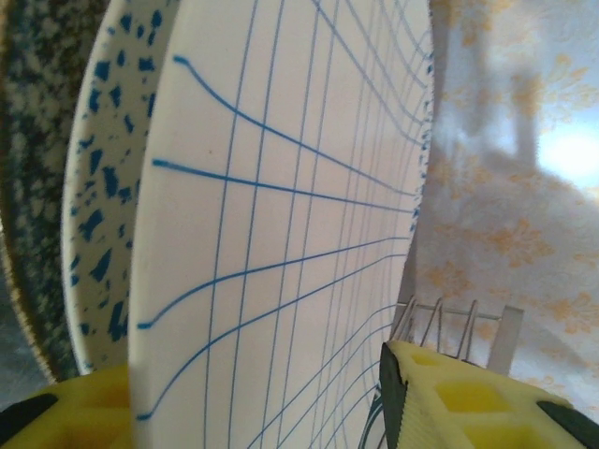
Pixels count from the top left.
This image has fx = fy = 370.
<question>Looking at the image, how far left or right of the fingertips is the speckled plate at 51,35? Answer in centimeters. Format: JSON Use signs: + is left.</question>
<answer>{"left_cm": 5.0}</answer>
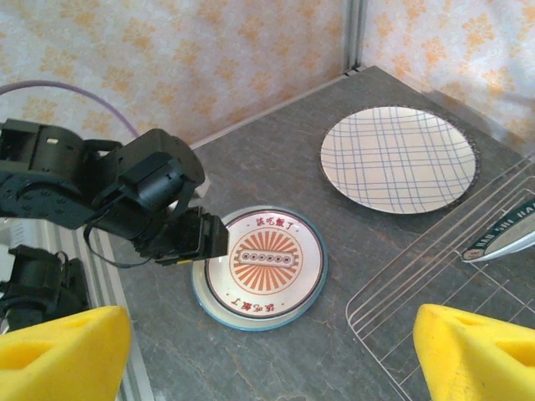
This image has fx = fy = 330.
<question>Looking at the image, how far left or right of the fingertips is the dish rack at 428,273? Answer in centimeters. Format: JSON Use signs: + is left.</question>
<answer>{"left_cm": -22.5}</answer>
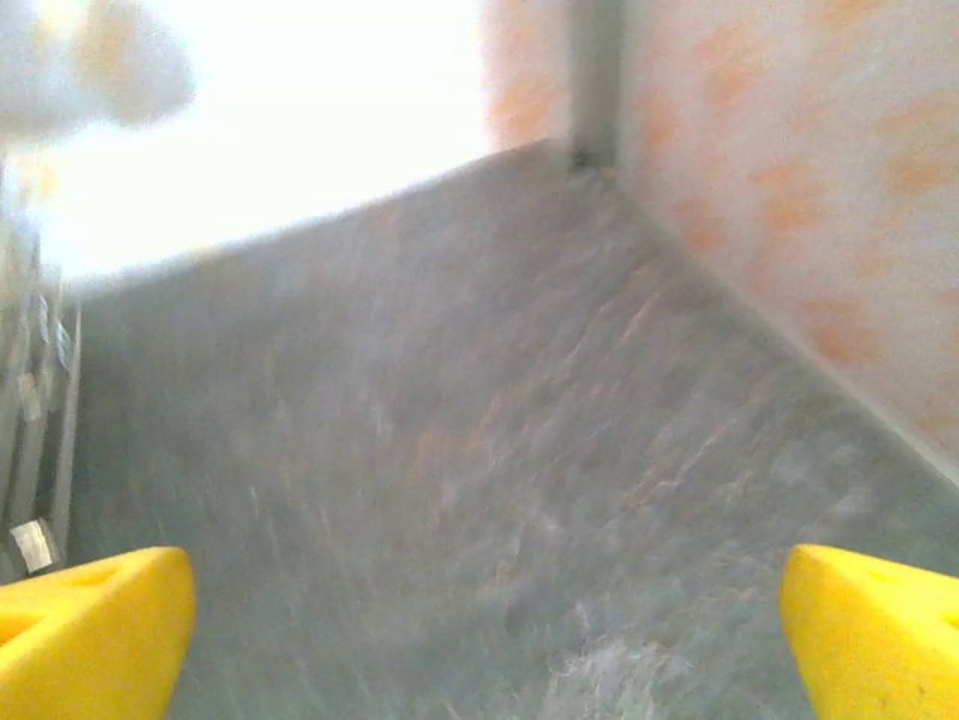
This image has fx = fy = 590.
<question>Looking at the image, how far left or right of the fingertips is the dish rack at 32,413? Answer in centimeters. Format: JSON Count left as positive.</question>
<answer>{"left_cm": 27.4}</answer>
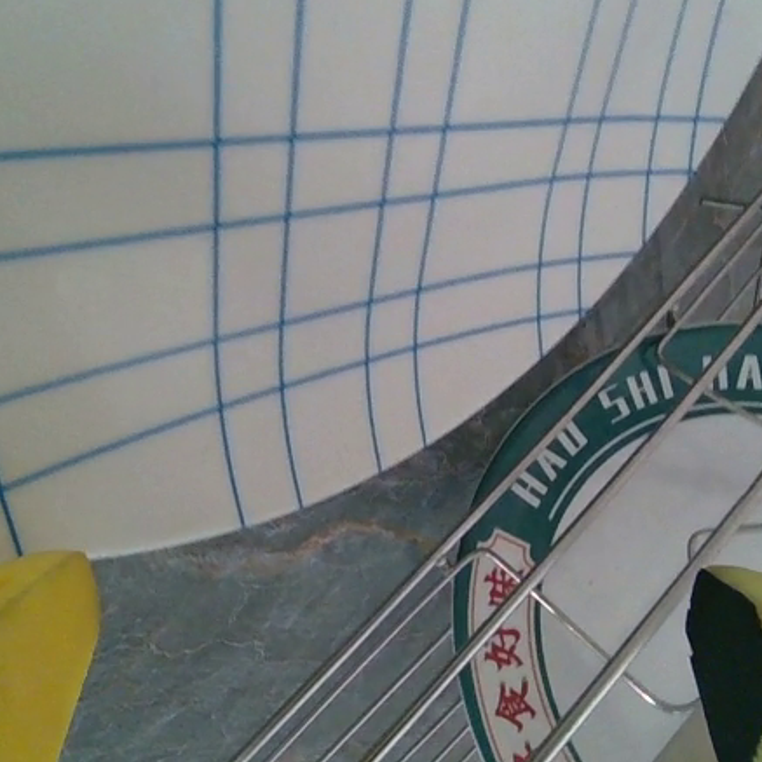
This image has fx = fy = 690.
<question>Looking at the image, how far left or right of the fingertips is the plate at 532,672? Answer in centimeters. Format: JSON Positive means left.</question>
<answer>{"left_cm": -4.0}</answer>
